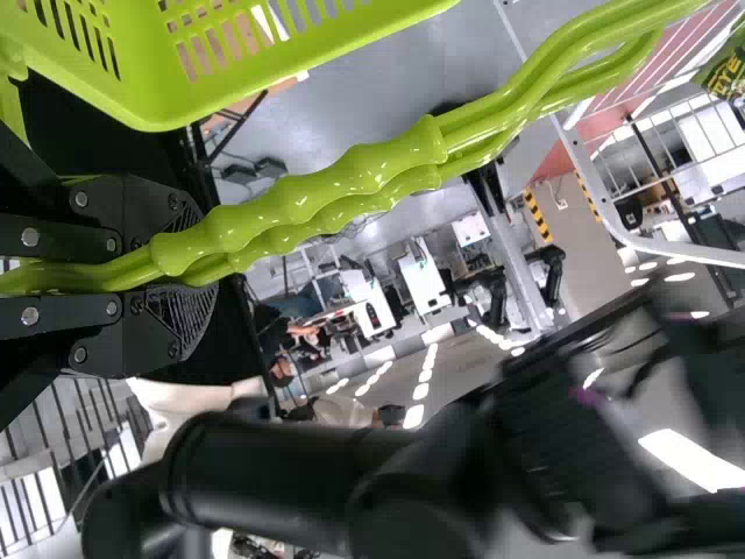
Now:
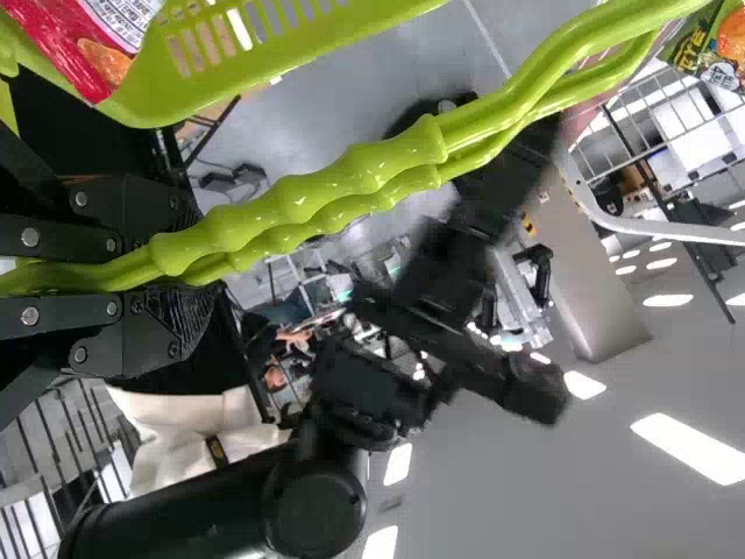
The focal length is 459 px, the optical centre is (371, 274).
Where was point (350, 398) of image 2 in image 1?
moved
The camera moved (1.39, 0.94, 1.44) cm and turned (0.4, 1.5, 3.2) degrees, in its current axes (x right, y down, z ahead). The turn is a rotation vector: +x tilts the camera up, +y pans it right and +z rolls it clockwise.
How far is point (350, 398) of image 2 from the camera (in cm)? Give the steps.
In image 1: it moved, so can't triangulate
Depth ≈ 32.4 cm
